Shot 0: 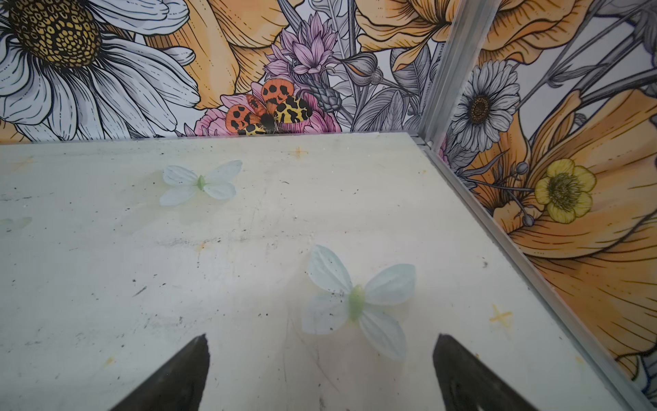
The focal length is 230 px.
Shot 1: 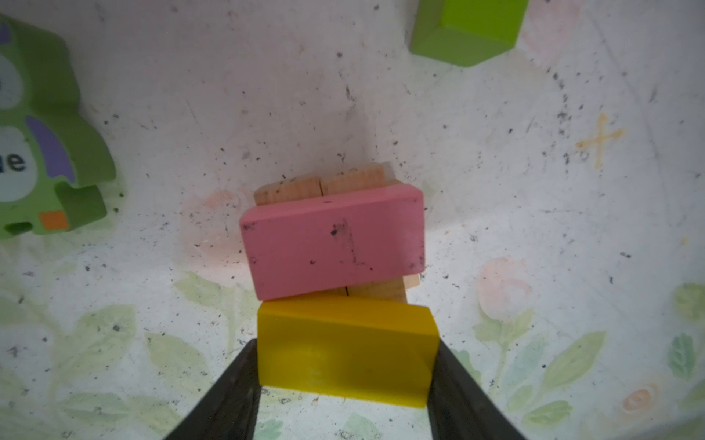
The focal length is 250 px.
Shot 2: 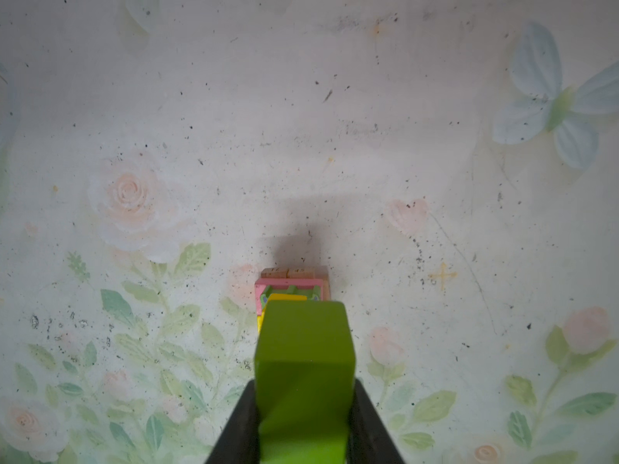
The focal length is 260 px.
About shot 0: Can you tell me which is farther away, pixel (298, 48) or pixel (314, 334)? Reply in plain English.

Pixel (298, 48) is the farther one.

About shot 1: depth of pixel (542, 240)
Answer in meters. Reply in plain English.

Approximately 0.143m.

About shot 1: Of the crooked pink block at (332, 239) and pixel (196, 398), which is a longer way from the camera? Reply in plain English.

The farther one is pixel (196, 398).

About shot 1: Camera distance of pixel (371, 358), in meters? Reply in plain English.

Close to 0.082m.

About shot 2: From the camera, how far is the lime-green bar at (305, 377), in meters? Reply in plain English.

Maybe 0.072m.

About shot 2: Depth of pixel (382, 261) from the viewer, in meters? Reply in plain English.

It's roughly 0.256m from the lens.

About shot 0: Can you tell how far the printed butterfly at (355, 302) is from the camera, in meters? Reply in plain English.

I'd estimate 0.201m.

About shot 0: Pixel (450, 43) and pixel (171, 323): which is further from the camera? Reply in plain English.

The farther one is pixel (450, 43).

